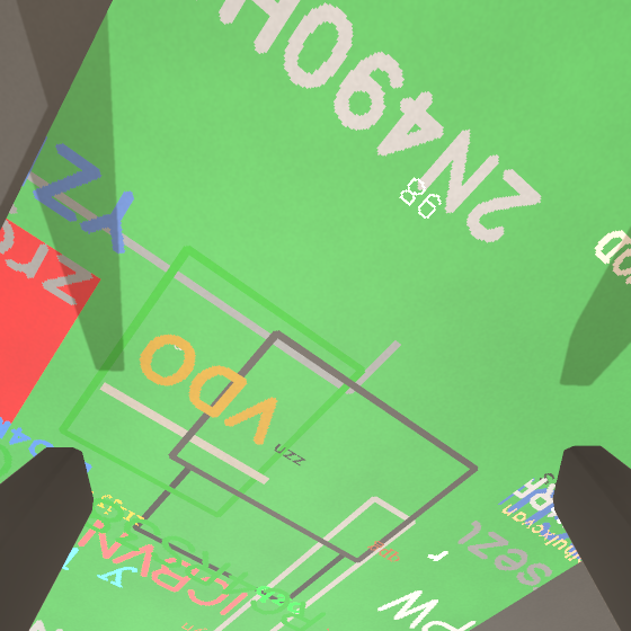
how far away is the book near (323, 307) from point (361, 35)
The distance of point (361, 35) from the book near (323, 307) is about 4.6 cm.
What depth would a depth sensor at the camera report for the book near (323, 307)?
In camera coordinates, the book near (323, 307) has a depth of 9.4 cm.
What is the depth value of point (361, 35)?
The camera depth at point (361, 35) is 7.4 cm.
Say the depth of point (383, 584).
Point (383, 584) sits 13.1 cm from the camera.
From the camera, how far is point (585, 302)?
In camera coordinates, point (585, 302) has a depth of 9.2 cm.
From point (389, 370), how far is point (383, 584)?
Between point (389, 370) and point (383, 584), the distance is 6.9 cm.
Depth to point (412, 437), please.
The camera sees point (412, 437) at a depth of 10.8 cm.
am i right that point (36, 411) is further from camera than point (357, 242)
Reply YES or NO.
YES
